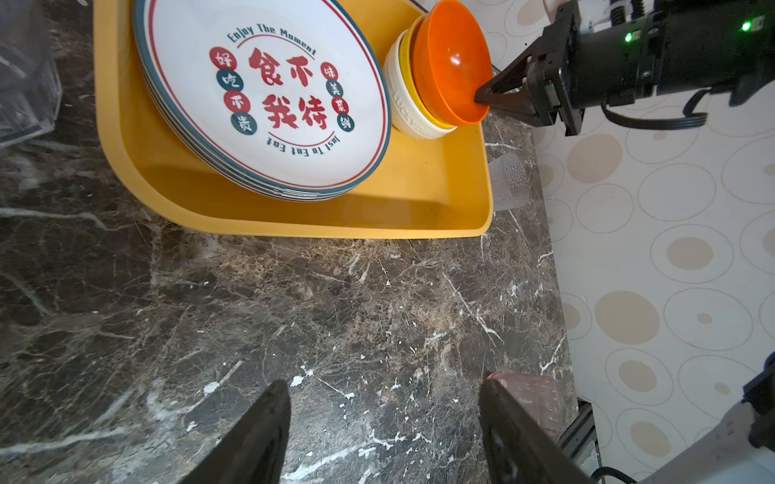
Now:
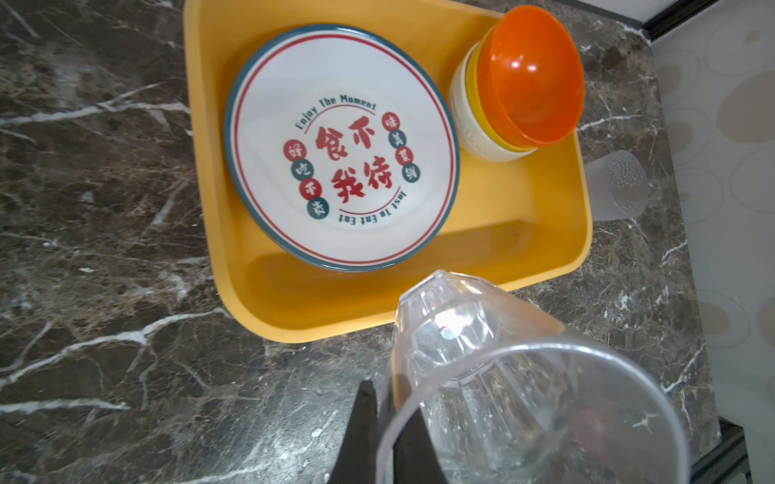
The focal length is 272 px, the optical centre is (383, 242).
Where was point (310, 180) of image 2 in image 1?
[238, 94]
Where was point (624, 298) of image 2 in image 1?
[513, 287]
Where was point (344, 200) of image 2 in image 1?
[275, 125]
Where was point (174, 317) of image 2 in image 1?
[9, 211]
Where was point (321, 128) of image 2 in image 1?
[256, 50]
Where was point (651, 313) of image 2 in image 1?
[532, 303]
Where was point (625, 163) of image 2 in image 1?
[514, 166]
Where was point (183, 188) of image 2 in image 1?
[60, 58]
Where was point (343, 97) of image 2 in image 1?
[283, 31]
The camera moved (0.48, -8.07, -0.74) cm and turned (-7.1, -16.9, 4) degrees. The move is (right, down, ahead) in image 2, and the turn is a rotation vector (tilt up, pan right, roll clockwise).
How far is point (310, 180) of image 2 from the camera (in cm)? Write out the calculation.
In image 1: (238, 94)
Lens distortion: small, but non-square pixels can throw off triangulation
Depth ≈ 23.0 cm
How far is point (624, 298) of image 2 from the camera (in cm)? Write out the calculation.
In image 1: (513, 287)
Lens distortion: small
Without the rotation = (513, 287) rotated by (7.1, 16.9, -4) degrees = (632, 245)
Shift in y = 245 − 298 = -53 px
Pixels from centre = 245 − 242 = 3 px
Depth = (focal length × move down − pixels from centre × move ahead) / shift = (272 × (-8.07) − 3 × (-0.74)) / (-53) = (-2195.04 − (-2.22)) / (-53) = -2192.82 / (-53) = 41.4 cm
